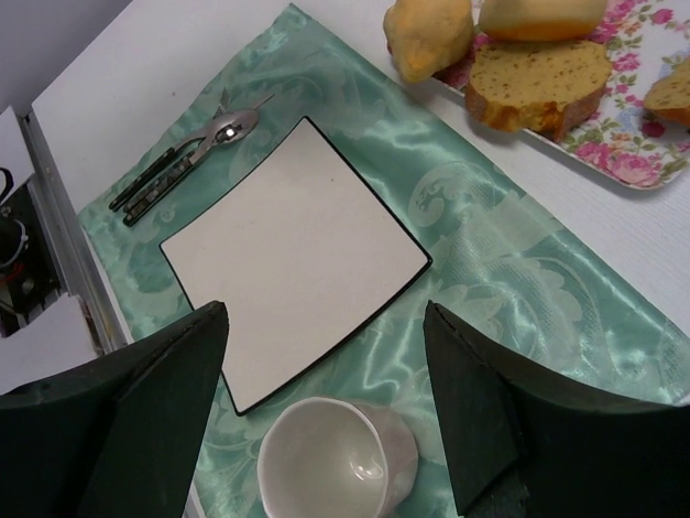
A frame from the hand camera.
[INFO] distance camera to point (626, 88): 35 centimetres
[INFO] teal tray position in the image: Not in this picture
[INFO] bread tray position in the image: (624, 148)
